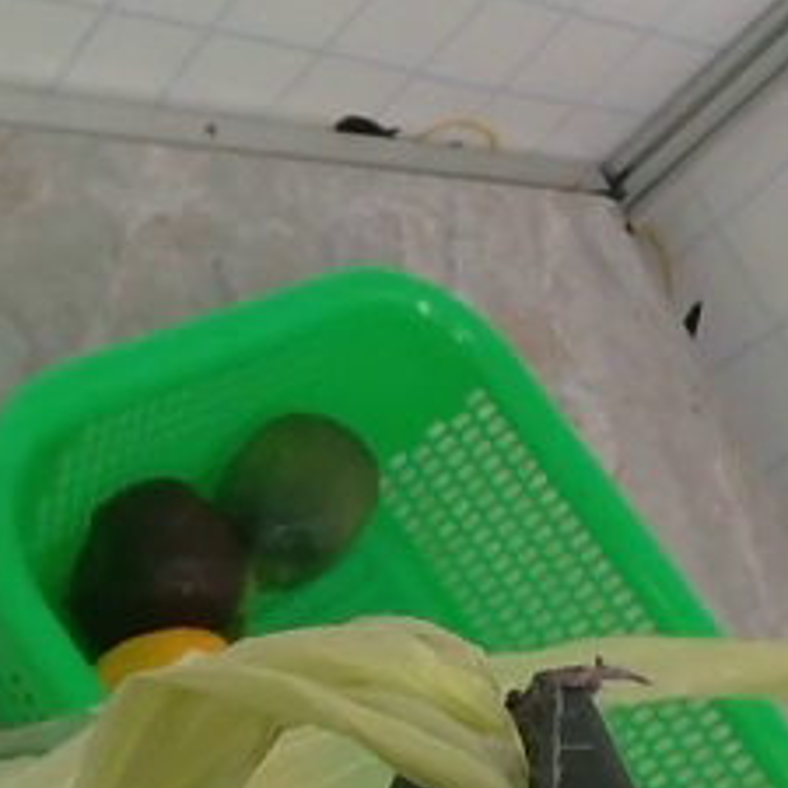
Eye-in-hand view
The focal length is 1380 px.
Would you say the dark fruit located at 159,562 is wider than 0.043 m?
yes
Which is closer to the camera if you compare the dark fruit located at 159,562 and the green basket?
dark fruit
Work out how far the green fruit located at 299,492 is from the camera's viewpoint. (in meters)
0.521
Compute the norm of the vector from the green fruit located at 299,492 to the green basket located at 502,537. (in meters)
0.101
